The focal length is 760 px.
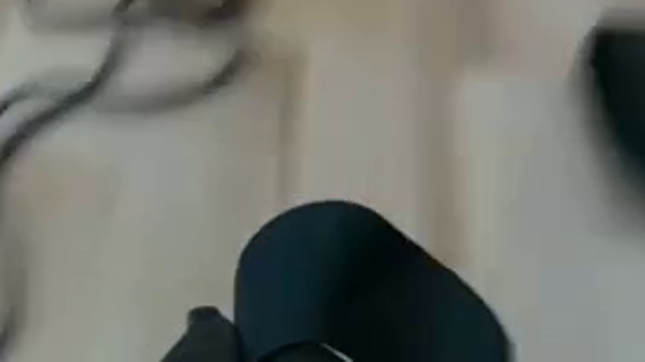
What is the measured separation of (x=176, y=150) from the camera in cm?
19.8

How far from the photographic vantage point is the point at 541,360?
18.5cm

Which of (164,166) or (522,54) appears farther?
(522,54)

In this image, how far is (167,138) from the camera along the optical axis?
20.0cm

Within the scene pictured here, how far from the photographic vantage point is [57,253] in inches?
6.98

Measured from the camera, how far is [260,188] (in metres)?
0.197

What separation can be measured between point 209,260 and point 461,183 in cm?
7.0

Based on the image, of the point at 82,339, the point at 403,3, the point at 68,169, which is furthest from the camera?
the point at 403,3

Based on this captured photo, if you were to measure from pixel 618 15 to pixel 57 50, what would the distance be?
16.8 centimetres

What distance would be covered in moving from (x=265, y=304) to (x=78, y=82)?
4.93 inches

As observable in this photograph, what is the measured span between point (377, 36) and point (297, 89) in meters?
0.032

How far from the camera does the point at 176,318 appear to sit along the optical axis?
0.174m

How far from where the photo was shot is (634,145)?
8.26 inches

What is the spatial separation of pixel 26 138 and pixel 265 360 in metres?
0.131

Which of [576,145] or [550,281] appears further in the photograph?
[576,145]

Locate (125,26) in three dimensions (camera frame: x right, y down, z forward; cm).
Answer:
(-5.8, -4.6, 21.8)

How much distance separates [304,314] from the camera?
103 millimetres

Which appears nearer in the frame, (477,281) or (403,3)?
(477,281)

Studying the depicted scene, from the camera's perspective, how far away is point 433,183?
0.206 meters

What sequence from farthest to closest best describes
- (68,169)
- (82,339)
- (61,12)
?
(61,12) > (68,169) > (82,339)

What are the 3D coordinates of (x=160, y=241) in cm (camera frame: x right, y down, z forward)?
(-4.0, 1.5, 18.4)

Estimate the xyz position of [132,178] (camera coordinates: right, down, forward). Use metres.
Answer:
(-0.049, -0.001, 0.192)

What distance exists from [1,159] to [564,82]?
158 mm
